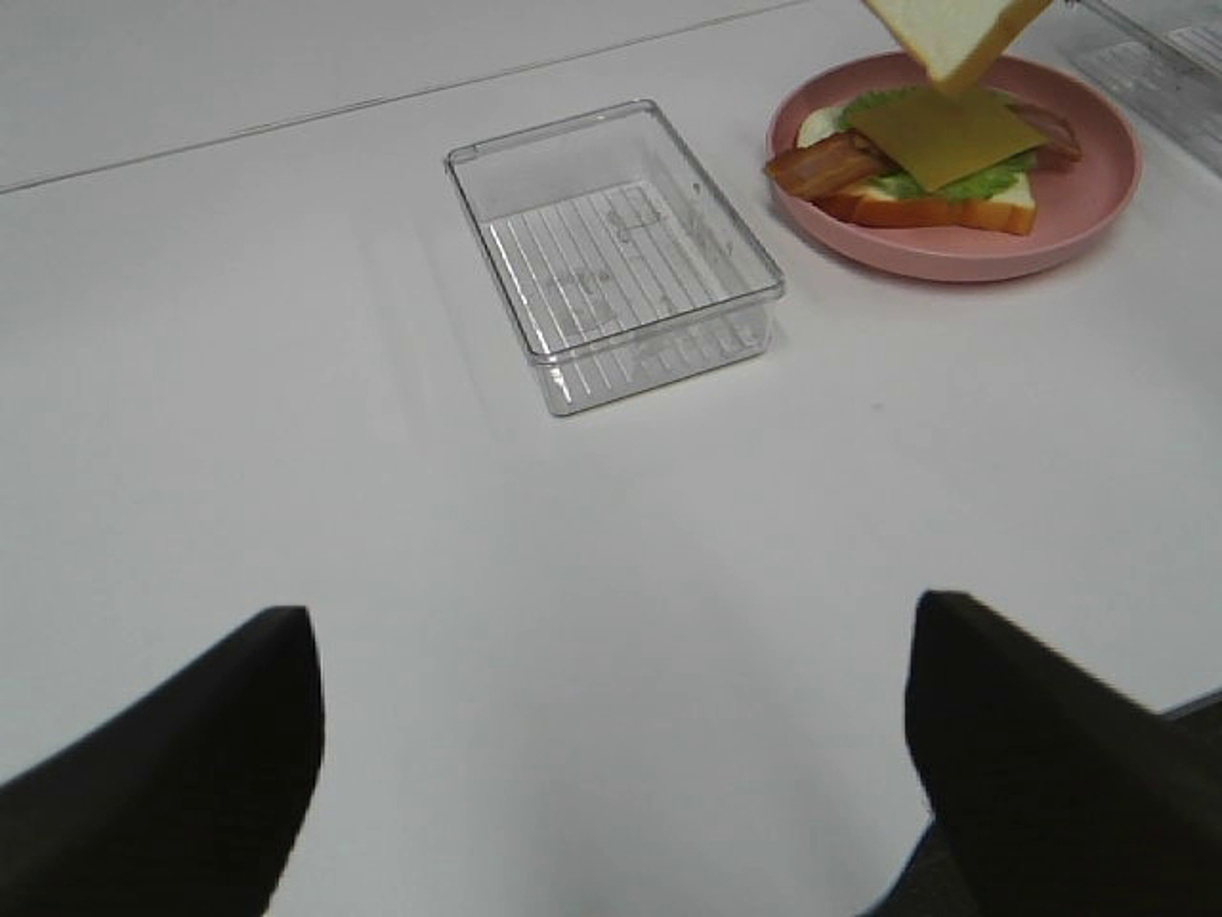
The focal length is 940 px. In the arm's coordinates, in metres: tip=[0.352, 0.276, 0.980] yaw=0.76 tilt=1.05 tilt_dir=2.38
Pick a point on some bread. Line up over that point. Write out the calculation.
Bread: at (951, 37)
Going straight down, the gripper lands: below the picture
Offset right in the picture ≈ 0.157 m
Offset up in the picture ≈ 0.374 m
Picture right, in the arm's axes = (cos(yaw), sin(yaw)) = (cos(0.76), sin(0.76)) = (0.725, 0.689)
Picture up, in the arm's axes = (-sin(yaw), cos(yaw)) = (-0.689, 0.725)
Move = offset right × picture right + offset up × picture up = 0.157 × (0.725, 0.689) + 0.374 × (-0.689, 0.725) = (-0.144, 0.379) m
Target = tip + move = (0.352, 0.276) + (-0.144, 0.379) = (0.208, 0.655) m
Distance to move = √((-0.144)² + 0.379²) = 0.405 m
Lined up to begin with (within 0.02 m)? 0.405 ≥ 0.02, so no
